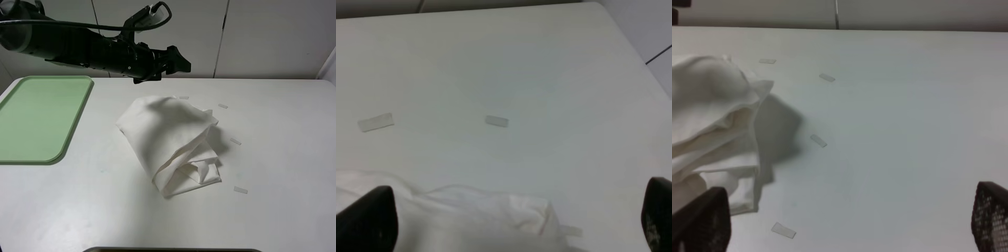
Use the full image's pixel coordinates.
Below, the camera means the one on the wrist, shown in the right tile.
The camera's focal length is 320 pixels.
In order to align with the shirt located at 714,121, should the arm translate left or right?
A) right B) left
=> B
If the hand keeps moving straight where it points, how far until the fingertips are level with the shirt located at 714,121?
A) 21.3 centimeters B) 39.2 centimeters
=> A
